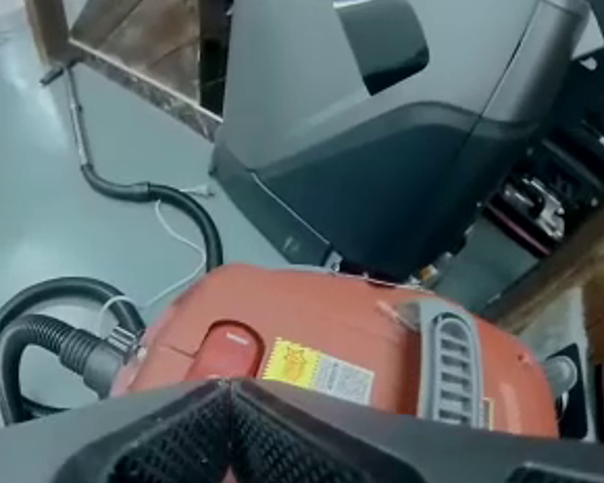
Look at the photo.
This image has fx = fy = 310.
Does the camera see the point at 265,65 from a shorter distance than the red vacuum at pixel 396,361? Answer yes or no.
No
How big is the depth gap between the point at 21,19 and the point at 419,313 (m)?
Roughly 1.323 m.
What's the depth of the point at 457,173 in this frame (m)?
I'd estimate 0.394 m.
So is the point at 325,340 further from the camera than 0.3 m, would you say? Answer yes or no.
No
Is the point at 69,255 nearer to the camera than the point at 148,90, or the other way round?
I'd say the point at 69,255.
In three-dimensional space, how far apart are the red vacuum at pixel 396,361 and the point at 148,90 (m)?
Estimated: 1.181 m.
